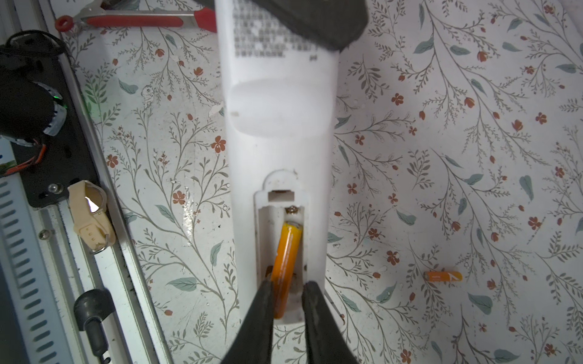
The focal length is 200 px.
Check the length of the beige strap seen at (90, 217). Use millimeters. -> 77 millimeters
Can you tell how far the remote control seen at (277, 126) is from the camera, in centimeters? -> 8.4 centimeters
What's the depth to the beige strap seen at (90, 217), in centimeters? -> 21.0 centimeters
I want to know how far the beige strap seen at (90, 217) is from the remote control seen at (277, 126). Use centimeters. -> 24.5 centimeters
